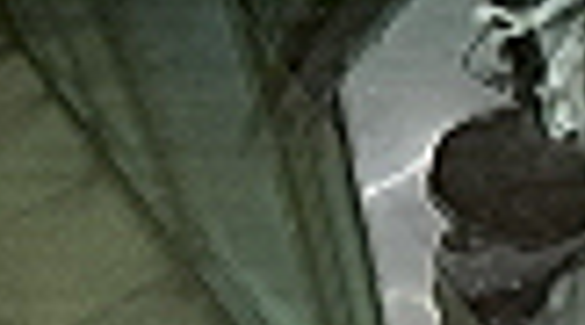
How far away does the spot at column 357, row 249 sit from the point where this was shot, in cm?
approximately 102.4 cm
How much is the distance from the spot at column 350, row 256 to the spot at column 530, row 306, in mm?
approximately 837 mm
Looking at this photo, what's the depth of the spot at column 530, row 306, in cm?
approximately 168.2 cm
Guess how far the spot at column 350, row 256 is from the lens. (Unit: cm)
approximately 102.9 cm
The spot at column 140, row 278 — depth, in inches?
approximately 83.5 in
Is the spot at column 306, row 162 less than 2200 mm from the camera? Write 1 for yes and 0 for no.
1
